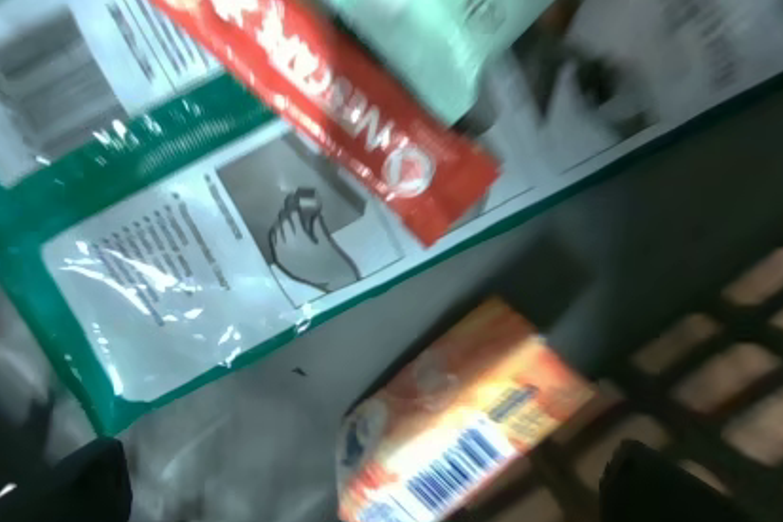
<question>I need to know whether the orange box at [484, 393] is less than 20 centimeters from the hand's fingertips. Answer yes or no.</question>
<answer>Yes</answer>
